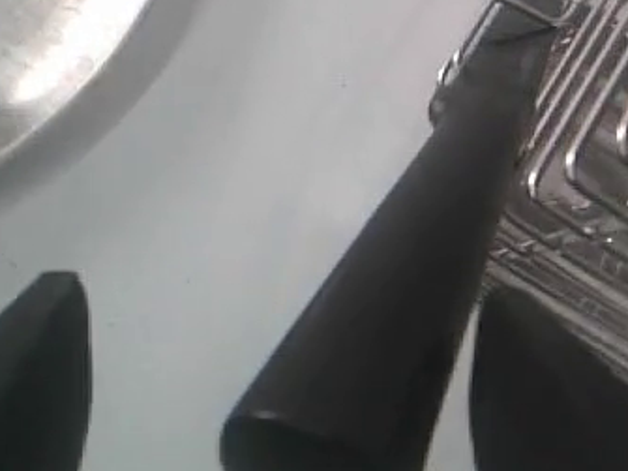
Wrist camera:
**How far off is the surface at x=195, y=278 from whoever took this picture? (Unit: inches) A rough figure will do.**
11 inches.

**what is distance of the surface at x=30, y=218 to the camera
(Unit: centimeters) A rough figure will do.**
28 centimeters.

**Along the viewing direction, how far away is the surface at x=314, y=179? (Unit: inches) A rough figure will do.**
11 inches.

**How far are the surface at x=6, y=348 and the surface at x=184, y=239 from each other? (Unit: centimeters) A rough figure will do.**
18 centimeters.

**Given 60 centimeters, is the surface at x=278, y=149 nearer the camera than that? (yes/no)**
Yes.

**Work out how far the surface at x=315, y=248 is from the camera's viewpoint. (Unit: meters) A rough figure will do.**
0.28 meters.

